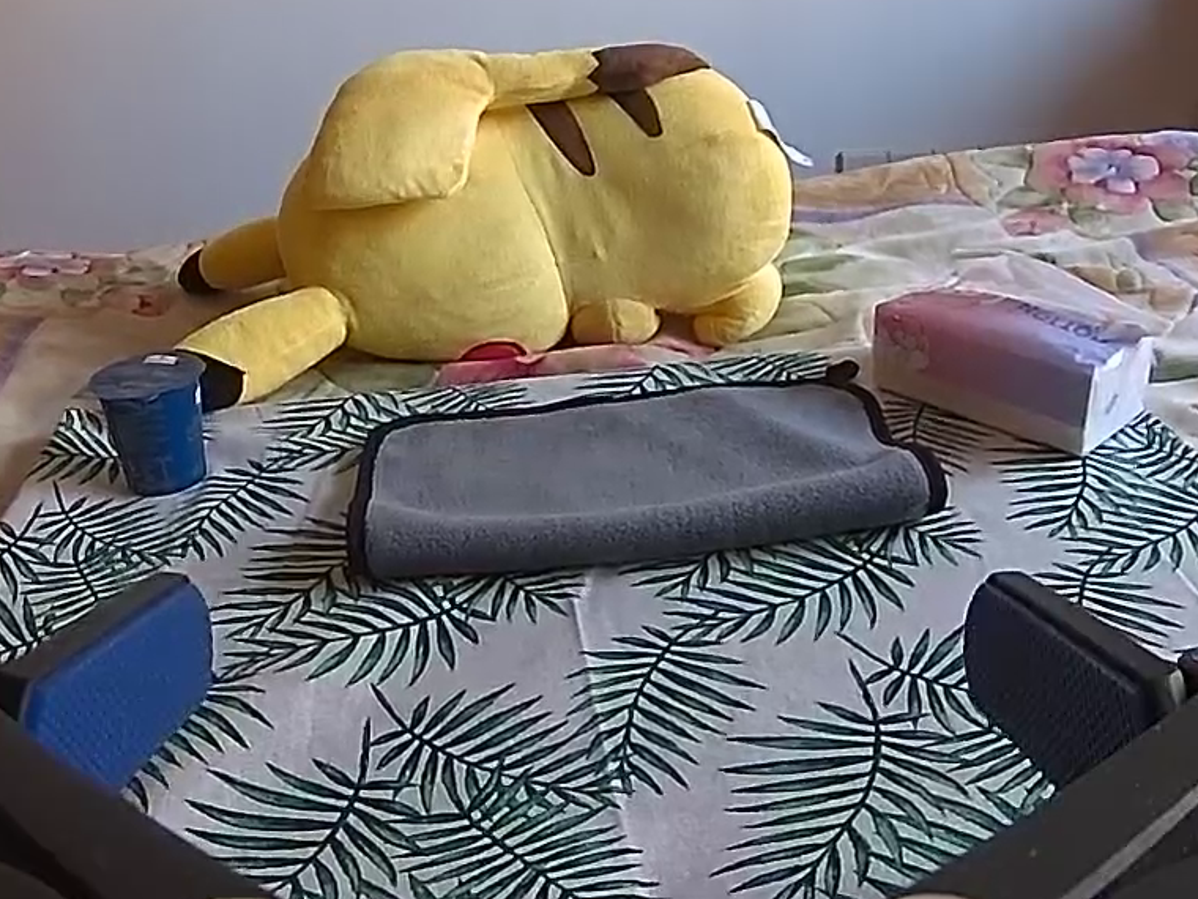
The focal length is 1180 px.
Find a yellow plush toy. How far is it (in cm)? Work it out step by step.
Location: (520, 221)
Edge pixels: (466, 49), (499, 351)
Apparent span = √((499 − 466)² + (351 − 49)²) = 304 px
Real span ≈ 22.7 cm
Depth = focal length × real span / apparent span = 1180 × 22.7 / 304 = 88.1 cm
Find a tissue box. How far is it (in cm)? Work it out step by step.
Location: (1009, 363)
Edge pixels: (997, 431), (1020, 301)
Apparent span = √((1020 − 997)² + (431 − 301)²) = 132 px
Real span ≈ 7.8 cm
Depth = focal length × real span / apparent span = 1180 × 7.8 / 132 = 69.7 cm
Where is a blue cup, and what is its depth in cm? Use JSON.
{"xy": [152, 425], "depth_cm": 62.6}
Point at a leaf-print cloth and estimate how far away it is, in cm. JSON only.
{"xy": [538, 734], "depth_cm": 44.1}
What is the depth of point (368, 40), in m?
1.828
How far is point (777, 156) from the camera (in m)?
0.882
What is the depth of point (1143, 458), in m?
0.618
